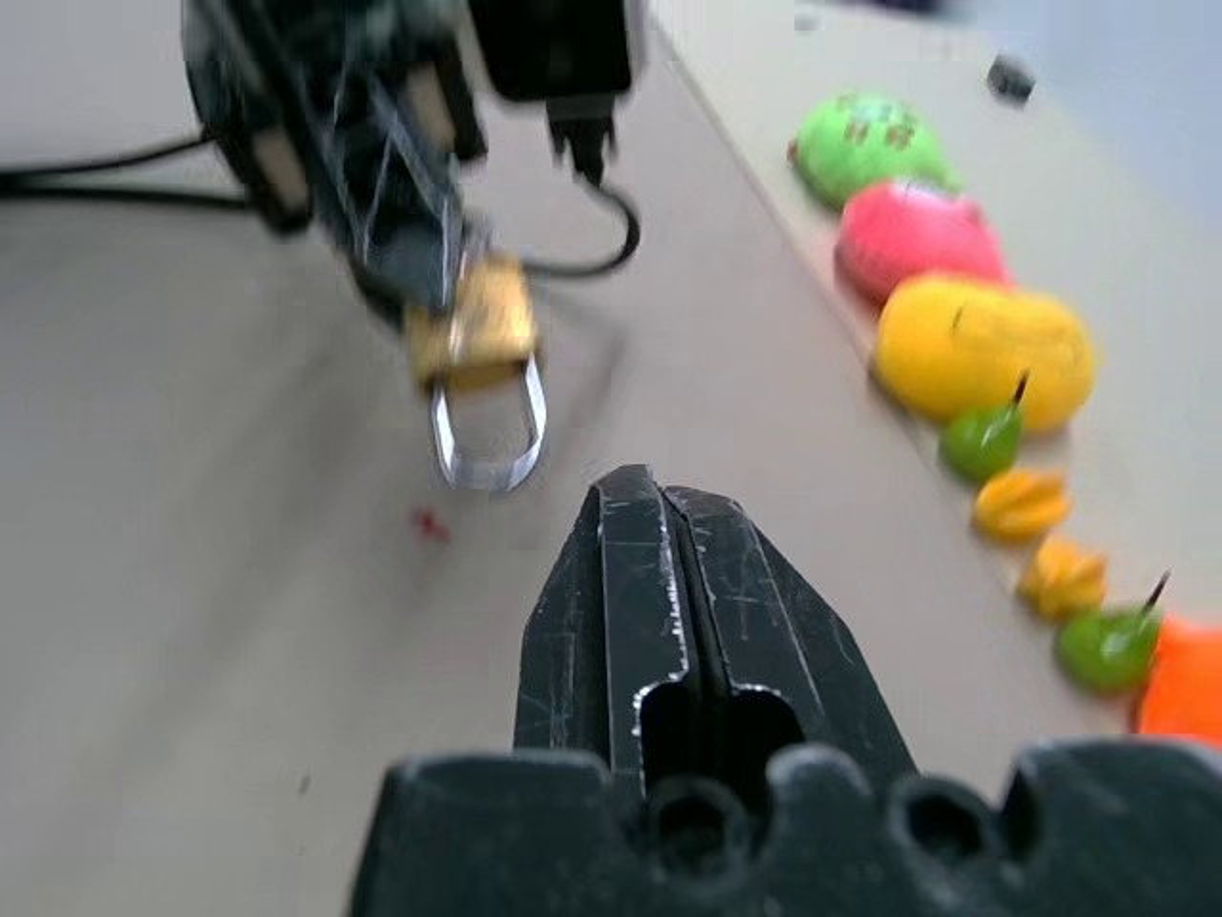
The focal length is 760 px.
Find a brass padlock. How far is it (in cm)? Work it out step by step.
Pixel: (478, 348)
Opposite edges: (426, 390), (537, 363)
Size in the image = sqrt((537 - 426)^2 + (390 - 363)^2) = 114 px
Physical size: about 2.1 cm
Distance from the camera = focal length * physical size / size in the image = 760 * 2.1 / 114 = 14.0 cm
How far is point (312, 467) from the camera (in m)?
0.250
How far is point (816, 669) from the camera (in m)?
0.065
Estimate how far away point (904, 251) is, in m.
0.364
